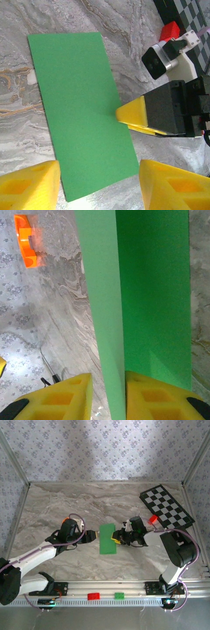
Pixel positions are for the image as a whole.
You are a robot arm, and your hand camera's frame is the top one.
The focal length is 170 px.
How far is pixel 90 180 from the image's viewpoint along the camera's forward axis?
0.22 meters

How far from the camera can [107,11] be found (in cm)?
29.4

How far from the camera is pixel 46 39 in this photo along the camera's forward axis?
0.21 m

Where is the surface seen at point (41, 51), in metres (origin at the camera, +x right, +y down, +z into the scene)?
(-0.075, -0.063, 0.199)

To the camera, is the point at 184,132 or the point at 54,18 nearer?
the point at 184,132

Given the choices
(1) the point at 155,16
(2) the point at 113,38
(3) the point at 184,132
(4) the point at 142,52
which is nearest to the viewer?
(3) the point at 184,132

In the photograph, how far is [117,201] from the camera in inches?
9.64

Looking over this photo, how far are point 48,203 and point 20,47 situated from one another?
168 mm

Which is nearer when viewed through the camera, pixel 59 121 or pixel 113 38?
pixel 59 121

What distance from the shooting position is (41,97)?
19.1 centimetres

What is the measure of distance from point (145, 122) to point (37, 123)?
0.385 feet

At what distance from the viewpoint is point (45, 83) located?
197 mm

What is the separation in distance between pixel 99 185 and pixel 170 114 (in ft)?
0.42

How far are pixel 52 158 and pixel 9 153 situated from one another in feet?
0.15

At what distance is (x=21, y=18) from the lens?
7.41 inches

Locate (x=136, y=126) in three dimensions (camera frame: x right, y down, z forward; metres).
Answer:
(0.036, 0.024, 0.199)

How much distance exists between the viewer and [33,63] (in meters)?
0.19
